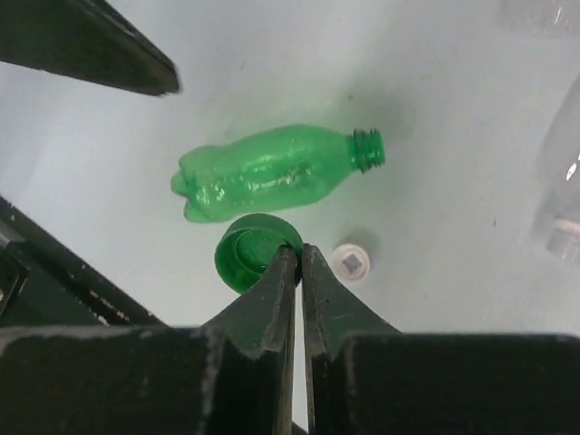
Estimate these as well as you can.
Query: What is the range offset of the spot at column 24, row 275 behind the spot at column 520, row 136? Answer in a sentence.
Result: That's about 15.0 cm.
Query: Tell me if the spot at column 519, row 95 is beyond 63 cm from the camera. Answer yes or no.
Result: no
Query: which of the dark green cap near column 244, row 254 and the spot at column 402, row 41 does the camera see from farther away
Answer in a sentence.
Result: It's the spot at column 402, row 41.
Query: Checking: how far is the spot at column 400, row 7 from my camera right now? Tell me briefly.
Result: Estimated at 33.2 cm.
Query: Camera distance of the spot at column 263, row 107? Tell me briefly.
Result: Roughly 36.8 cm.
